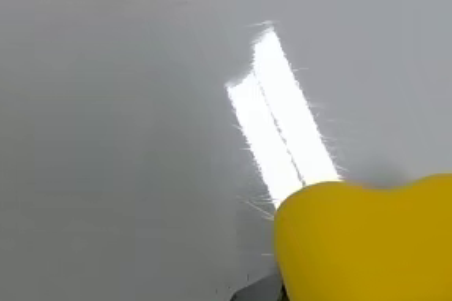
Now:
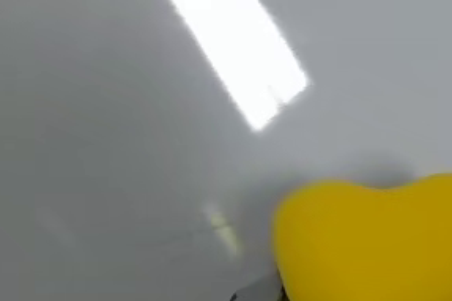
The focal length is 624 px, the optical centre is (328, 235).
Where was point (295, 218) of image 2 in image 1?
moved
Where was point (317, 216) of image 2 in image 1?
moved
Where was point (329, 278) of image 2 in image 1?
moved
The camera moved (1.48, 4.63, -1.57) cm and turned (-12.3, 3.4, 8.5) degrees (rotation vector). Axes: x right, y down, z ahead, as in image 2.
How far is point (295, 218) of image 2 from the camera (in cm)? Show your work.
In image 1: it moved, so can't triangulate
Depth ~ 9.2 cm
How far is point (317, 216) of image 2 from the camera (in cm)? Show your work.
In image 1: it moved, so can't triangulate
Depth ~ 9.2 cm
